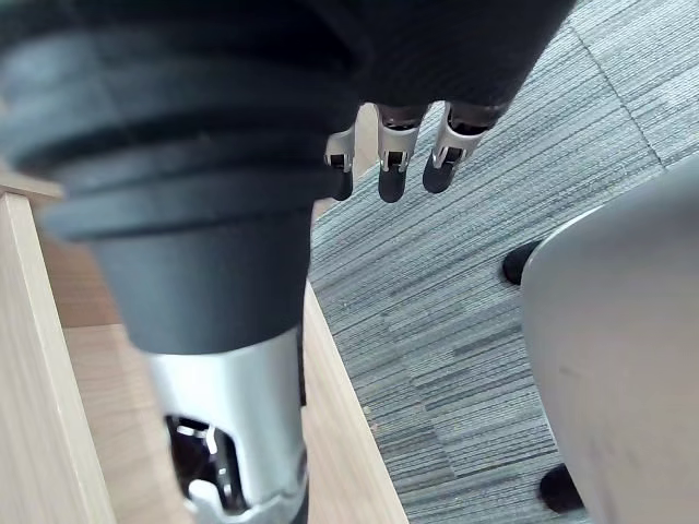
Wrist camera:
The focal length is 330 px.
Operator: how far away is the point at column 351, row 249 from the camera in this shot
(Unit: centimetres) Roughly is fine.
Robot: 65cm.
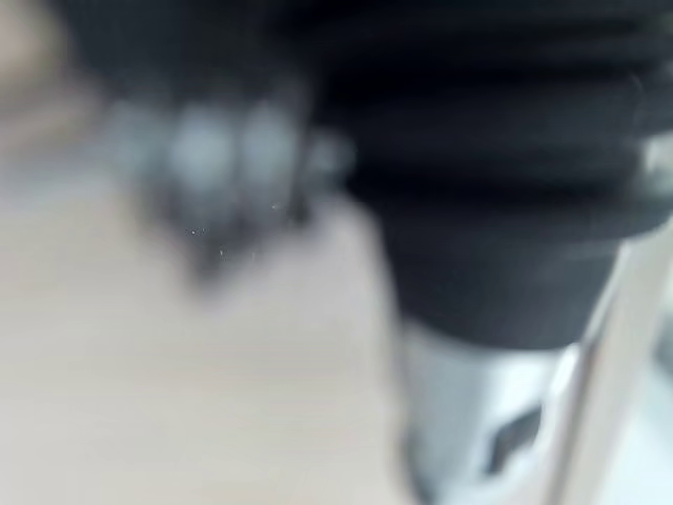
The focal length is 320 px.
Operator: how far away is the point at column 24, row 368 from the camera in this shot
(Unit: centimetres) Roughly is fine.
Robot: 17cm.
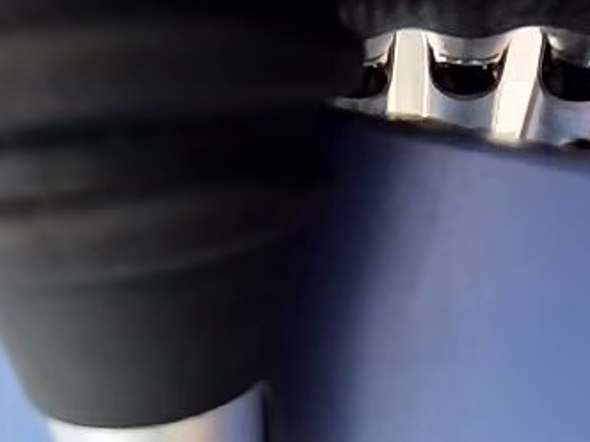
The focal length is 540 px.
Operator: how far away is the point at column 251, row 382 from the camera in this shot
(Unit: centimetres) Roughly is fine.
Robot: 8cm.
